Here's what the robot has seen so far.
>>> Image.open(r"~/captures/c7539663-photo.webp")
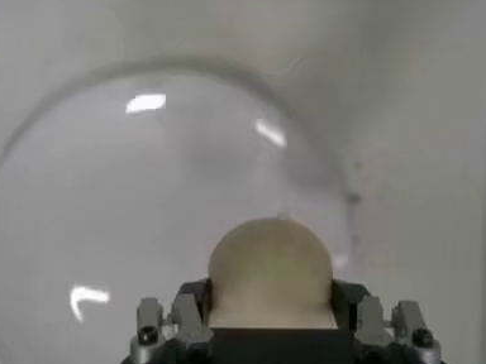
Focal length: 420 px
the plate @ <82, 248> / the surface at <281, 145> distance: 19.9 cm
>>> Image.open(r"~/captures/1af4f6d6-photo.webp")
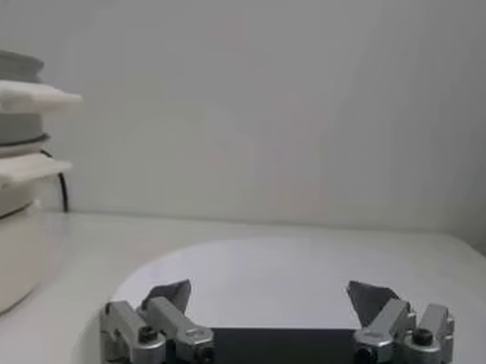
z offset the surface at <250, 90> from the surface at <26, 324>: 27.7 cm
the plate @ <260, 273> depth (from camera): 45.6 cm
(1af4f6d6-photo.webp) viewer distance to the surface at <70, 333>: 34.3 cm
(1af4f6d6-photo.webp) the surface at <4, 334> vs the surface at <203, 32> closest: the surface at <4, 334>
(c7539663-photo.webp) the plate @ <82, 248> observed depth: 36.3 cm
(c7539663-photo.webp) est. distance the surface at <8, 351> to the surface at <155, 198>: 17.8 cm
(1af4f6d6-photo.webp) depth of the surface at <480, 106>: 61.7 cm
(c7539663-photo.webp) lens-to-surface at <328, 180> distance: 39.5 cm
